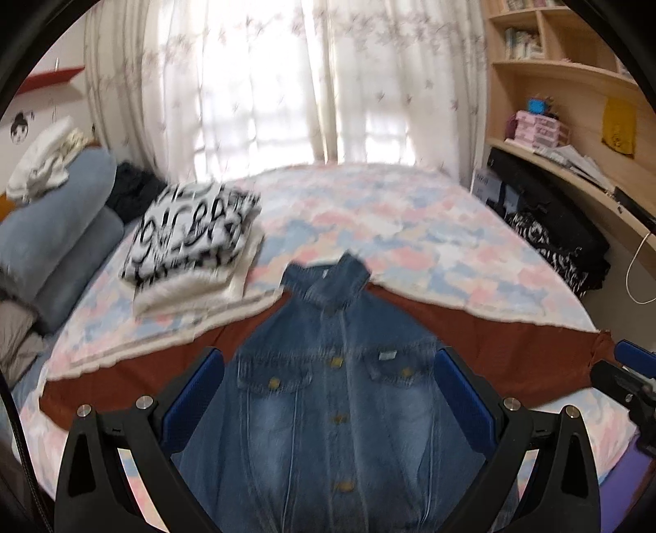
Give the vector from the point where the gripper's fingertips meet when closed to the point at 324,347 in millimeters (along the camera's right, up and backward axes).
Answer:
(-4, -80, -278)

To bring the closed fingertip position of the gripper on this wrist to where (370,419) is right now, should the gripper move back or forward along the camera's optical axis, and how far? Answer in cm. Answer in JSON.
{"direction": "forward", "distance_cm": 17.4}

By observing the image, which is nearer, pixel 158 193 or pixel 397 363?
pixel 397 363

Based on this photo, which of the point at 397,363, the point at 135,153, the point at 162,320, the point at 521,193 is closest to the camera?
the point at 397,363

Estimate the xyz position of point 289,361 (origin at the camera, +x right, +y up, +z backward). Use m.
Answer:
(-0.061, -0.132, -0.387)

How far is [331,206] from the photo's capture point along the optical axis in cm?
82.5

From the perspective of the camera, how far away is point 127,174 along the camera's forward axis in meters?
0.940

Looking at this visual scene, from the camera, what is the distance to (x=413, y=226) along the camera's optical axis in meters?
0.711

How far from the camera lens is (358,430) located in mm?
292

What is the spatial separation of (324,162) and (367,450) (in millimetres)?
1296

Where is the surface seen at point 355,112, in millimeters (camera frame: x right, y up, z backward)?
(149, 884, -1137)

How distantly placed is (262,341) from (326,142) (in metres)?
1.200

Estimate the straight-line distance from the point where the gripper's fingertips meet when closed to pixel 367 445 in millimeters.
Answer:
236

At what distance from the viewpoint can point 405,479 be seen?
22.2cm

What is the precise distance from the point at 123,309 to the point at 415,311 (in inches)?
27.13

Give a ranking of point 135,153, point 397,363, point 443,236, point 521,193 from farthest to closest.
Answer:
1. point 135,153
2. point 521,193
3. point 443,236
4. point 397,363

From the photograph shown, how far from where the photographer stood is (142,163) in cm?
108.1

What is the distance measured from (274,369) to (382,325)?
0.199 m

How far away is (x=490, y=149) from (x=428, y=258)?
0.984 metres

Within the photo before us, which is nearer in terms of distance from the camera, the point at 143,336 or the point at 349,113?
the point at 143,336

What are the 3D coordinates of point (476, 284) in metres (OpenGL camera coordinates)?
(0.340, -0.014, -0.507)

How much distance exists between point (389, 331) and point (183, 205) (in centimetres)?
55.2

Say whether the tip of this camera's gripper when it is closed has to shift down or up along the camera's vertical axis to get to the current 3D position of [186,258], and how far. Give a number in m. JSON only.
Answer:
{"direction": "up", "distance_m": 0.074}

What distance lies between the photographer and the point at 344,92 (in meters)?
1.052

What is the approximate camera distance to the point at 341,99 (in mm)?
1080

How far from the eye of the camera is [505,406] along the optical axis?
63 mm

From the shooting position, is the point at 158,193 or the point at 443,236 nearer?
the point at 443,236
